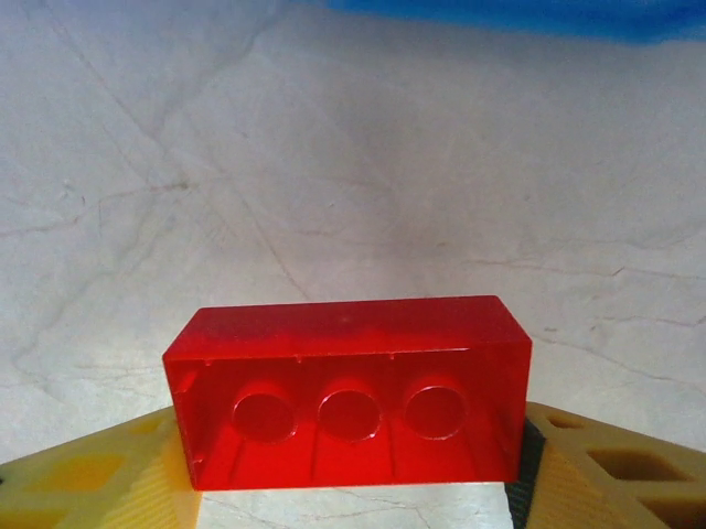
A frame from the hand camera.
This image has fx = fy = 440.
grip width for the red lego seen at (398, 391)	3.5 centimeters
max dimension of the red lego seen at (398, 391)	6.3 centimeters
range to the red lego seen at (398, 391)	7.7 centimeters
